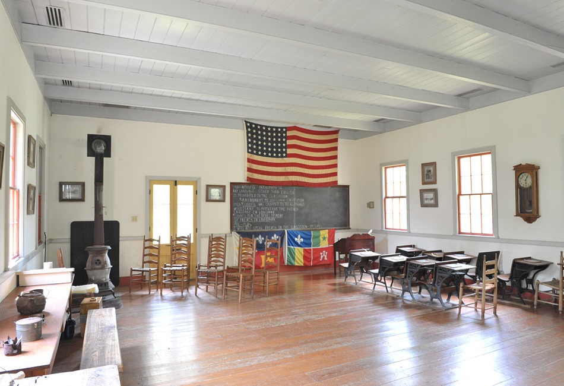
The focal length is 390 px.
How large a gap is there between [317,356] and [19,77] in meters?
4.46

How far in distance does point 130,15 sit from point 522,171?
20.5 ft

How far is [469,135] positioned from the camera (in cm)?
743

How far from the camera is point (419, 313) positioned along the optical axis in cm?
558

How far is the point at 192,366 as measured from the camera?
12.5 feet

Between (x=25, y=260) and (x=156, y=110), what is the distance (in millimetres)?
4102

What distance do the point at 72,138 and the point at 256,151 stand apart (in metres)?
3.70

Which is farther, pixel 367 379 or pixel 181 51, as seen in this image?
pixel 181 51

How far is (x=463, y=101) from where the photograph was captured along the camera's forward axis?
24.1ft

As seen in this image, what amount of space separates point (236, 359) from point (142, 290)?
390cm

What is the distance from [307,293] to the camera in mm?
6992

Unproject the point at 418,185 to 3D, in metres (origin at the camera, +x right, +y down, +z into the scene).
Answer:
(2.96, -0.16, 8.48)

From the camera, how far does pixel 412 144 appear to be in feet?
28.4

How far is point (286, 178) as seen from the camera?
9.25 meters

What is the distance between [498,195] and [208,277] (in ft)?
17.9

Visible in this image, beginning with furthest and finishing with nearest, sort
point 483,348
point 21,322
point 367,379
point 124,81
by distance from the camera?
1. point 124,81
2. point 483,348
3. point 367,379
4. point 21,322

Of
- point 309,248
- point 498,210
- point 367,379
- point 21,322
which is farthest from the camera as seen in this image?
point 309,248

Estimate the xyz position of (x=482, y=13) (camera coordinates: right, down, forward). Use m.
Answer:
(2.08, -1.86, 4.05)

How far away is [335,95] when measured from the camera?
7219mm

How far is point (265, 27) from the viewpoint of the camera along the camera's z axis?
4188 mm

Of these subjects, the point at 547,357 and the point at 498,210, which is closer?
the point at 547,357

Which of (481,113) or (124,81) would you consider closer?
(124,81)

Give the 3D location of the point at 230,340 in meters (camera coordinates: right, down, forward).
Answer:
(-0.60, 1.71, 4.53)
